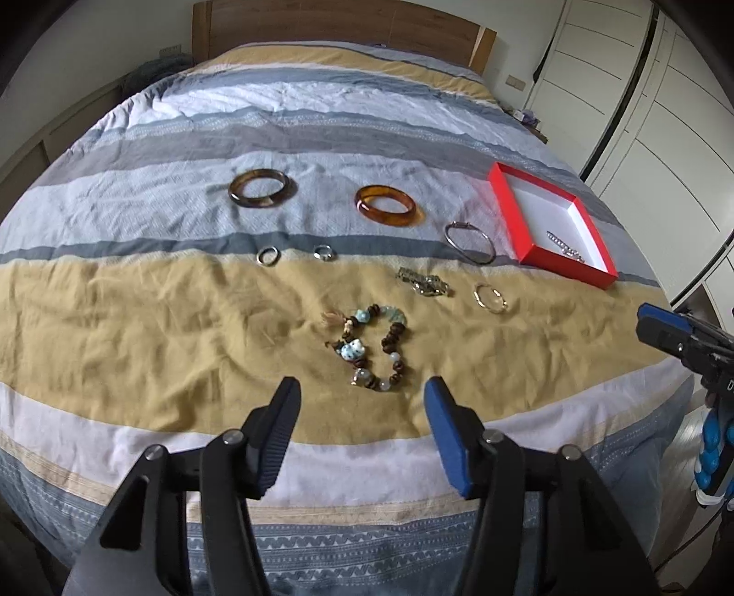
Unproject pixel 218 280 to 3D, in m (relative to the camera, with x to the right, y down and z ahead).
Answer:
(-0.128, -0.025, 0.225)

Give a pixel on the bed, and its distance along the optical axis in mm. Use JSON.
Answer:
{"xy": [138, 330], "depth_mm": 185}

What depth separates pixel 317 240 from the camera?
27.2 cm

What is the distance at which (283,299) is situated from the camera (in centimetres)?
23.0

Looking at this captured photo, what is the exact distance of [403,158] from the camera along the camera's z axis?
0.398 meters

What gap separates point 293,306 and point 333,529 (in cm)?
17.3

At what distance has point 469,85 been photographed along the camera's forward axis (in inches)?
41.64

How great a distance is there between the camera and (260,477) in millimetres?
64

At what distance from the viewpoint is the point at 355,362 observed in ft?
0.684

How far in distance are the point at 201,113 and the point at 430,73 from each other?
1178mm

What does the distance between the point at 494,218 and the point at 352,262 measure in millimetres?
240

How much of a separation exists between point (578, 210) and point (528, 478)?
0.565 meters

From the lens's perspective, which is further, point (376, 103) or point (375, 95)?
point (375, 95)

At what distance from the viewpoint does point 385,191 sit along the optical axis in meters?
0.333

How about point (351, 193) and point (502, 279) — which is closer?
point (502, 279)

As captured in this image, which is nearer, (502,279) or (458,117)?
(502,279)

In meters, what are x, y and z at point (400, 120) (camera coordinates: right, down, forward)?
(0.088, -0.442, 0.553)

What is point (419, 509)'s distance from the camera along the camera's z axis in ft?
0.496
